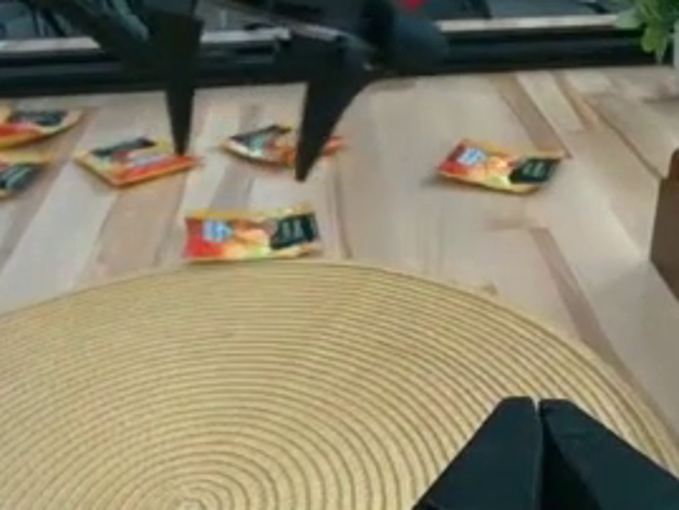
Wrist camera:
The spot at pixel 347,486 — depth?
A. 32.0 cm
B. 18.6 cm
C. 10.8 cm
A
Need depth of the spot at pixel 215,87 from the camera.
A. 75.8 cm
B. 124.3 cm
A
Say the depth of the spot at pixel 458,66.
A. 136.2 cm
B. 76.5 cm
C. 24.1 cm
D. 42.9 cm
B
